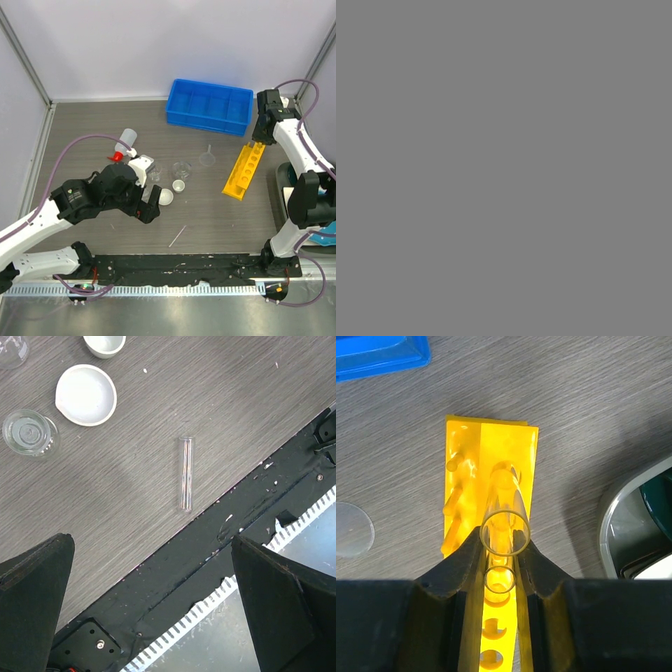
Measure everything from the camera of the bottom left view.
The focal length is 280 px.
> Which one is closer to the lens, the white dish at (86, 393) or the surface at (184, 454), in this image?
the white dish at (86, 393)
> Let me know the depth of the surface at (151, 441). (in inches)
about 13.6 in
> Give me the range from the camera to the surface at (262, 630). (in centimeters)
about 10.9 cm
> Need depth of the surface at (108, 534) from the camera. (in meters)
about 0.348 m
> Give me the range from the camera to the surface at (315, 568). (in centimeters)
about 44.9 cm
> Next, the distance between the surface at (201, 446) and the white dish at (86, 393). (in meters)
about 0.157 m
